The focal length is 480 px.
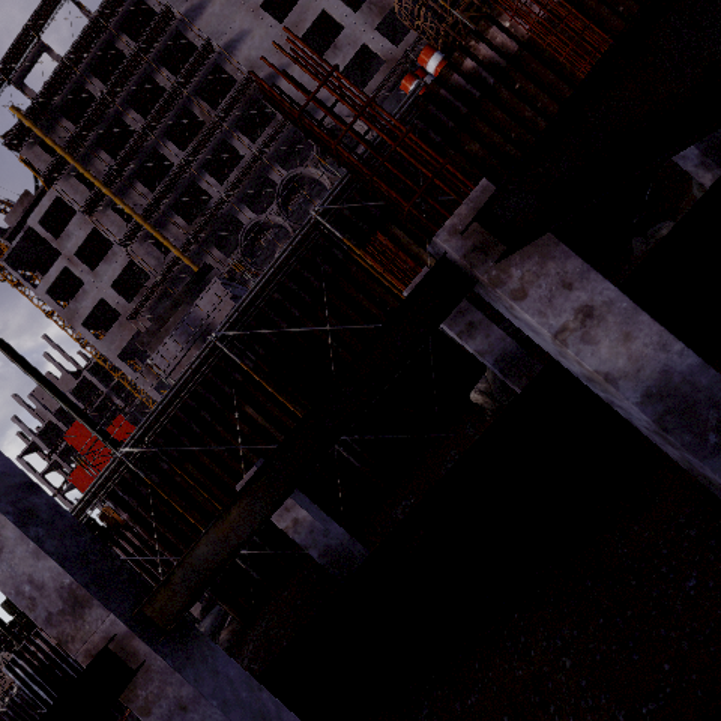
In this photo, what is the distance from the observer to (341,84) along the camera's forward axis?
4133 millimetres

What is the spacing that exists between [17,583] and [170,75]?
4212cm

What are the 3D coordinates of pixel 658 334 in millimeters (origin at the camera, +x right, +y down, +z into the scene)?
(2339, -205, 3934)

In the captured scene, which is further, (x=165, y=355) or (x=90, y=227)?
(x=90, y=227)

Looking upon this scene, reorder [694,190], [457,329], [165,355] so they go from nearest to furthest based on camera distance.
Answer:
[457,329]
[694,190]
[165,355]

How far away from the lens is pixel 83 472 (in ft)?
203

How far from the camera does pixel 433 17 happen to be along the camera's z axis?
13875mm

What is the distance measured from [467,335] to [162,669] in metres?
6.84

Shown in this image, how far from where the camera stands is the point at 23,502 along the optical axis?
4.53 meters

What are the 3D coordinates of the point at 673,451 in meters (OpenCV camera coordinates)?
(2.70, 0.79, 4.32)

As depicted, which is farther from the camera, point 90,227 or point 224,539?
point 90,227

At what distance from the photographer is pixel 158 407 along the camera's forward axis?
12602 millimetres

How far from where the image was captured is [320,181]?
1439 centimetres

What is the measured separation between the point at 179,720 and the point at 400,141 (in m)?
5.47

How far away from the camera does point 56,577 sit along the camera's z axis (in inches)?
168

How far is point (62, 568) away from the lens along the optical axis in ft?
13.9

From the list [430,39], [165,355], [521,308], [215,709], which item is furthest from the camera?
[165,355]

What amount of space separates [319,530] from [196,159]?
35476 millimetres

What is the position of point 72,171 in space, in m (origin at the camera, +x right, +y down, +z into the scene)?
(-23.12, -15.15, 37.50)

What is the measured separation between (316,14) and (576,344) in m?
41.5

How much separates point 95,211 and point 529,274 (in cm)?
4187

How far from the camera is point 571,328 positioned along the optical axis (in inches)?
156
